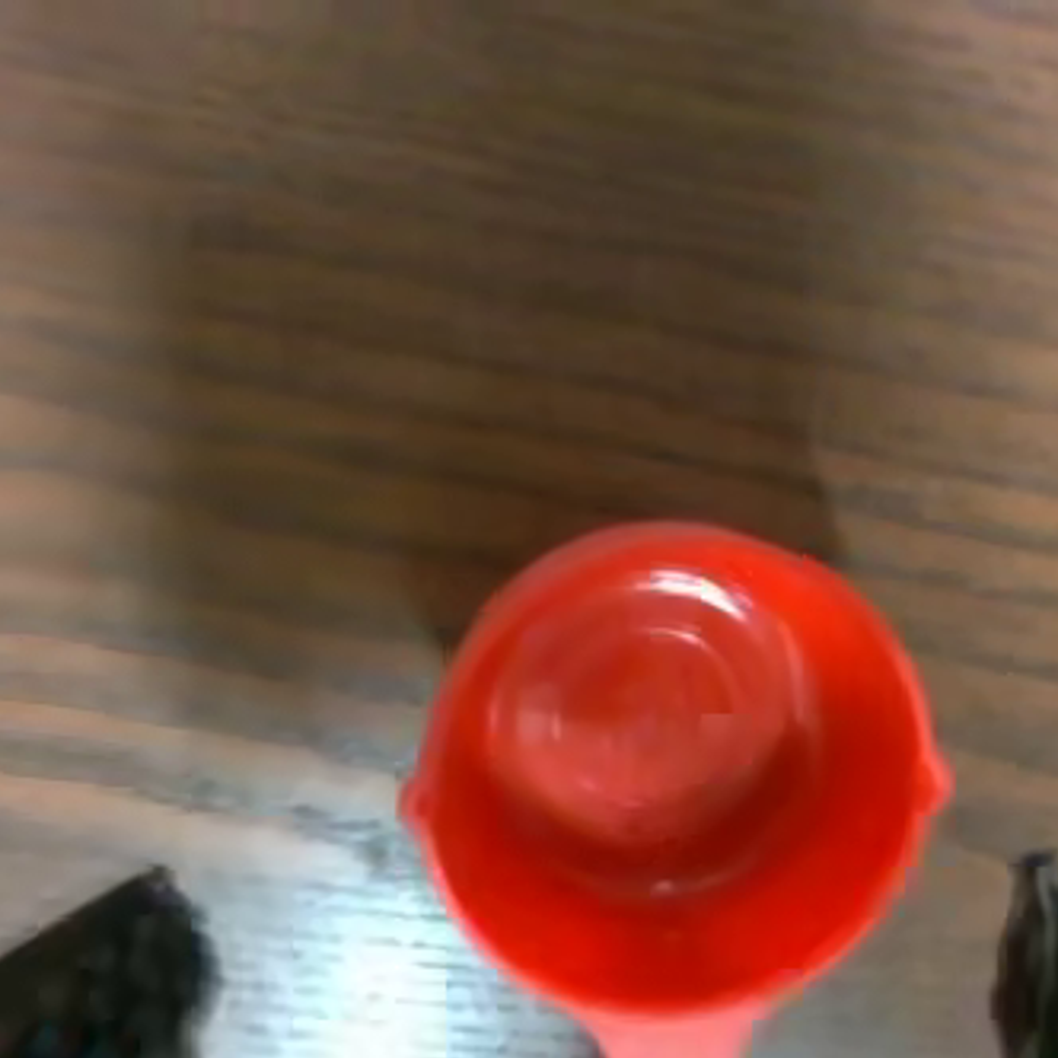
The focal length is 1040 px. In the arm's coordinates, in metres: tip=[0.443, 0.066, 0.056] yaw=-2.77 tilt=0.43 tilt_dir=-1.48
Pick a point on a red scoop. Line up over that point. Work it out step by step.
Red scoop: pixel (673, 798)
Where the gripper would land: (554, 795)
Offset right in the image ≈ 0.018 m
Offset up in the image ≈ -0.002 m
Image right, in the arm's axes = (cos(yaw), sin(yaw)) = (cos(-2.77), sin(-2.77)) = (-0.932, -0.363)
Image up, in the arm's axes = (-sin(yaw), cos(yaw)) = (0.363, -0.932)
Move = offset right × image right + offset up × image up = 0.018 × (-0.932, -0.363) + (-0.002) × (0.363, -0.932) = (-0.018, -0.005) m
Goal = tip + move = (0.443, 0.066) + (-0.018, -0.005) = (0.425, 0.061) m
Length of the move = √((-0.018)² + (-0.005)²) = 0.019 m
Already lined up (within 0.02 m)? 0.019 < 0.02, so yes
